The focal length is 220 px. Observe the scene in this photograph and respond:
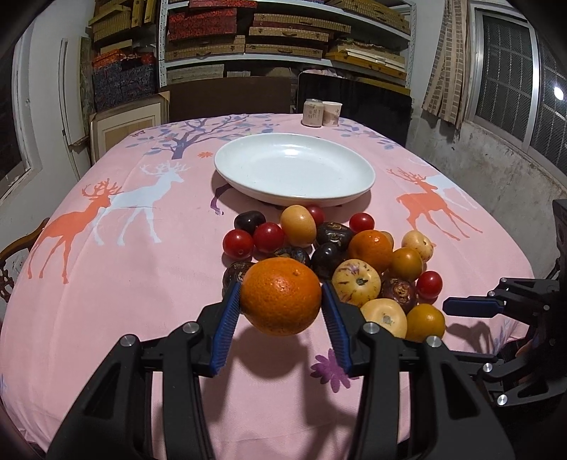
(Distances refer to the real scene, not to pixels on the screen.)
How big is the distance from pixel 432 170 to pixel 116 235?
65.4 cm

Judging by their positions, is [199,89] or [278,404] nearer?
[278,404]

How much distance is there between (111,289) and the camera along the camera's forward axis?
162 mm

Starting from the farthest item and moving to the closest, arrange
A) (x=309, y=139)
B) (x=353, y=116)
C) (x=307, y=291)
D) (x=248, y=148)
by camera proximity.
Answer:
(x=353, y=116) > (x=309, y=139) > (x=248, y=148) > (x=307, y=291)

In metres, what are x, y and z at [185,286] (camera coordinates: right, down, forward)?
(-0.086, 0.049, 0.181)

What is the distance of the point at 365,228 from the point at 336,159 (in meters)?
0.211

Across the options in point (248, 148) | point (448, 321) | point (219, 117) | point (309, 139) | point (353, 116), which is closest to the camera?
point (448, 321)

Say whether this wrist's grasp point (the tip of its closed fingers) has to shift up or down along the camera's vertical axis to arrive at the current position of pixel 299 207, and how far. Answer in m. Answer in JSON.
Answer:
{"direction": "up", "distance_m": 0.061}

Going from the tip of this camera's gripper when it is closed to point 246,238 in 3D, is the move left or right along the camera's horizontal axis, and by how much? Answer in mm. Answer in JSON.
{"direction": "left", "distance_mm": 31}

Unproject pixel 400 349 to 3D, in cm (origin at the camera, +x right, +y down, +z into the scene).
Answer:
(4.8, 4.6, 6.8)

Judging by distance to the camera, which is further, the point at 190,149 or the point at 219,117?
the point at 219,117

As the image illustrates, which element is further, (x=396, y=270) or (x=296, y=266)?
(x=396, y=270)

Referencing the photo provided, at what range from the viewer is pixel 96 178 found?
0.320m

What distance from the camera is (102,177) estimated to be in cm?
32.5

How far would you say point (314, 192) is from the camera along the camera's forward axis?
30.9cm

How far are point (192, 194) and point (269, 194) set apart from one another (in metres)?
0.129

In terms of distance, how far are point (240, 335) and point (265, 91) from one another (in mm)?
1517

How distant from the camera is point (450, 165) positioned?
1.216 meters

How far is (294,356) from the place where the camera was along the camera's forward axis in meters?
0.140

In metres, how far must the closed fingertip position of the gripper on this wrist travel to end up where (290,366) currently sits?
0.060

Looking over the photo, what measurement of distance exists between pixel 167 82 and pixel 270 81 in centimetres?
72.1

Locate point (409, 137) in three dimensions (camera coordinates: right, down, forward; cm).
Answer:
(116.4, -86.2, 158.1)

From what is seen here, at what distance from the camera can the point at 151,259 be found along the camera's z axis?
198 mm

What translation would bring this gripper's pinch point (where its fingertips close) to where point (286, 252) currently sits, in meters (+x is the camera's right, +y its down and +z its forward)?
(0.006, -0.017, 0.069)

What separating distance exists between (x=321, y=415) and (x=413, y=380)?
80 millimetres

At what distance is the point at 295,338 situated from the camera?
0.501 ft

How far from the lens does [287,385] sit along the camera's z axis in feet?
0.399
